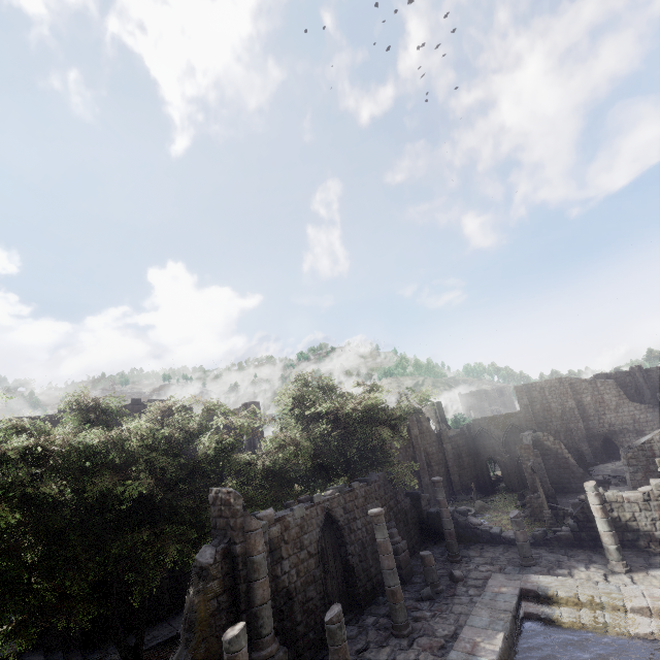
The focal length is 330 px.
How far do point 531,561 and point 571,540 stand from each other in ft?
9.84

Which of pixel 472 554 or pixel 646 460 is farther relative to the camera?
pixel 646 460

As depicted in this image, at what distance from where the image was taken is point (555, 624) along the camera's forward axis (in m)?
11.5

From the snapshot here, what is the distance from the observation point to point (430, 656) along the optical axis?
10.3 metres

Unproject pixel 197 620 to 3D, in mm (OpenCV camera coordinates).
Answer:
(-3595, 7876, 8953)

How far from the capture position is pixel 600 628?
35.6 feet

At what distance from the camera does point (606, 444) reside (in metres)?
47.1

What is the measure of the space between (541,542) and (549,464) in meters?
21.7

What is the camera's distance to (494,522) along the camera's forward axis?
2861cm

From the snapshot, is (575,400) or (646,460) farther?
(575,400)

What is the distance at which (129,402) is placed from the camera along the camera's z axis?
2261 cm

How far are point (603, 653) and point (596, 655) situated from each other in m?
0.26

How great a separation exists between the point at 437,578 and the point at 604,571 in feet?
22.4

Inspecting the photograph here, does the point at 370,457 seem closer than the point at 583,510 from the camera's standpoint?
No

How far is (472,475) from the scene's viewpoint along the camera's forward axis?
45.9 meters

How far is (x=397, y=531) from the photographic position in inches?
662

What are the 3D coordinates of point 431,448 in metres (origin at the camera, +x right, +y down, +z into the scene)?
(13.75, 15.98, 44.66)

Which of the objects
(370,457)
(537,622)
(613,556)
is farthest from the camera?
(370,457)

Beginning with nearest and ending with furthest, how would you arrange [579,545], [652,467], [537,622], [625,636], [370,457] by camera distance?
[625,636]
[537,622]
[579,545]
[370,457]
[652,467]

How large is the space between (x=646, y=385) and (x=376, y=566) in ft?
168

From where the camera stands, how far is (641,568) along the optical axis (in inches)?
532

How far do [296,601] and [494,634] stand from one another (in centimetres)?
644

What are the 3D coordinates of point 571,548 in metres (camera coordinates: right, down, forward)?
(12.05, 10.86, 16.44)
